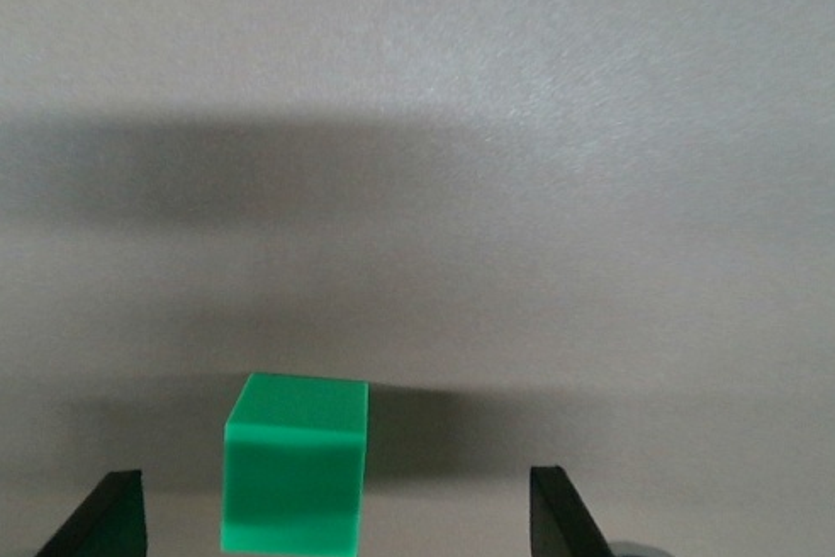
Work out how much the end effector should move sideways and vertically to point at the green cube. (Unit: inches) Just the number. Count left and up as positive.
0.4, 0.2
